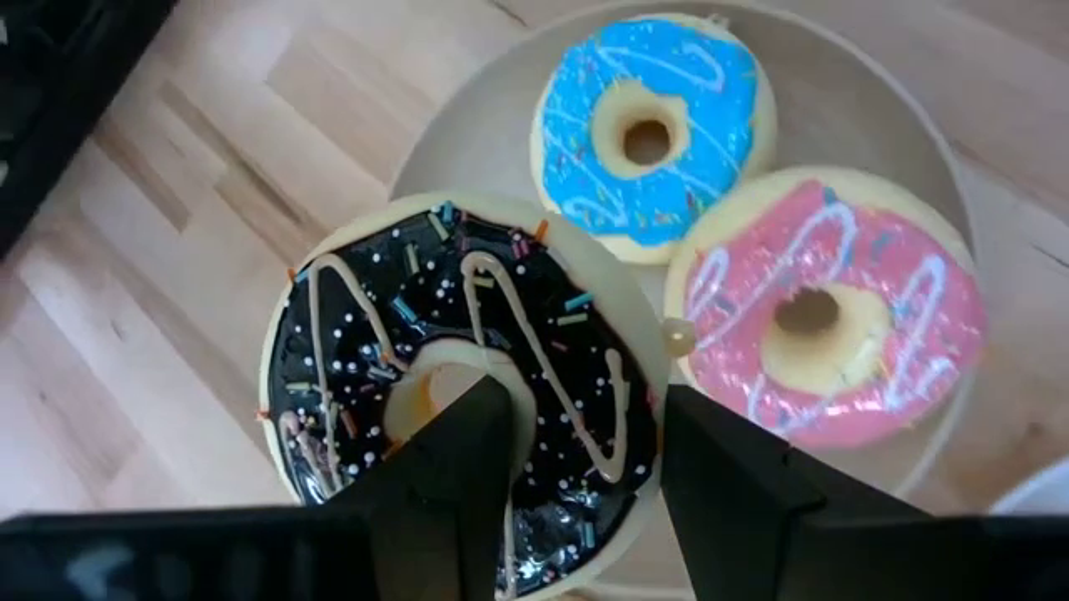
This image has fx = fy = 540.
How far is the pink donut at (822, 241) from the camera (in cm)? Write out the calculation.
True size: about 7.1 cm
Edges: (751, 221), (917, 417)
Size in the image = sqrt((917 - 751)^2 + (417 - 221)^2) = 257 px
Distance from the camera = focal length * true size / size in the image = 540 * 7.1 / 257 = 14.9 cm
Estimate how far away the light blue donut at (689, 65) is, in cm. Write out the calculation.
True size: about 6.8 cm
Edges: (543, 108), (749, 153)
Size in the image = sqrt((749 - 543)^2 + (153 - 108)^2) = 211 px
Distance from the camera = focal length * true size / size in the image = 540 * 6.8 / 211 = 17.4 cm
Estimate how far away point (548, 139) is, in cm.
18.4
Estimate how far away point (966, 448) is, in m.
0.175
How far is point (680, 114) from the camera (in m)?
0.173
